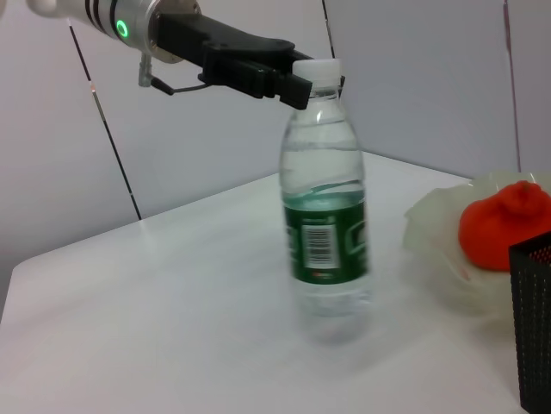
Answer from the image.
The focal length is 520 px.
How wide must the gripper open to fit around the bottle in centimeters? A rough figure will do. Best guess: 6 centimetres.
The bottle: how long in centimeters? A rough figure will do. Somewhere around 22 centimetres.
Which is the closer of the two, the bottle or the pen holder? The pen holder is closer to the camera.
